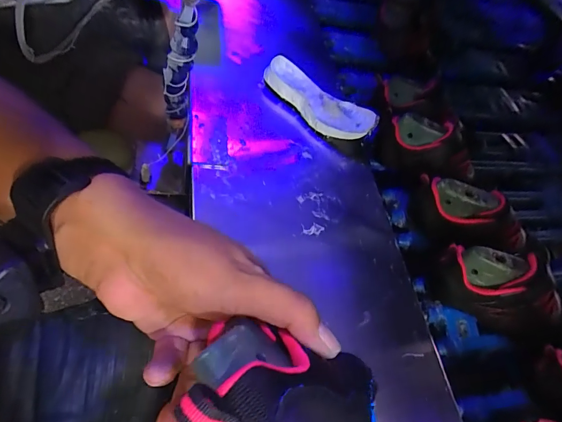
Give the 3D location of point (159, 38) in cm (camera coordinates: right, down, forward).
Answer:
(-23.4, -33.3, 70.6)

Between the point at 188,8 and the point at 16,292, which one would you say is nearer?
the point at 16,292

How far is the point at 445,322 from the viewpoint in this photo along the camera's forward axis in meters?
0.431

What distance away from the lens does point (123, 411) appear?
15.56 inches

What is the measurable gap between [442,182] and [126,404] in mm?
444

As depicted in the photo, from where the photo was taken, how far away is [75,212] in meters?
0.196

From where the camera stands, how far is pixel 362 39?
2.507 ft

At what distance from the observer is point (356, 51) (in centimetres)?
76.6

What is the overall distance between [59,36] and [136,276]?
0.468 m

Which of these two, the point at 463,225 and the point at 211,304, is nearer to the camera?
the point at 211,304

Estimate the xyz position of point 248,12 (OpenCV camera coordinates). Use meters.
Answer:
(-0.058, -0.352, 0.650)

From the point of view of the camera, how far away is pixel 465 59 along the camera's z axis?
0.800 m

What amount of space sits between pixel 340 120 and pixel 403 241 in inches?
7.50

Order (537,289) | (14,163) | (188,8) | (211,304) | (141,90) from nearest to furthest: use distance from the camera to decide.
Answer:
(211,304)
(14,163)
(188,8)
(537,289)
(141,90)

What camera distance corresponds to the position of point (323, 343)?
18.9 centimetres

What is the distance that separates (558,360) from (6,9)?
80.0 centimetres

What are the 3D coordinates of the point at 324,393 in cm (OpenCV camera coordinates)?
(1.7, 7.3, 14.7)

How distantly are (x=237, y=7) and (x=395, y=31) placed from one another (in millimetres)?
328

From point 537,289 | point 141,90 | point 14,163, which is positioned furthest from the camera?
point 141,90

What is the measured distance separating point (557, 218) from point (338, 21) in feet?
1.818

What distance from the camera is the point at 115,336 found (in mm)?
418

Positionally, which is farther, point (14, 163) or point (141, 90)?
point (141, 90)

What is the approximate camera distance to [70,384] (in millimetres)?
370
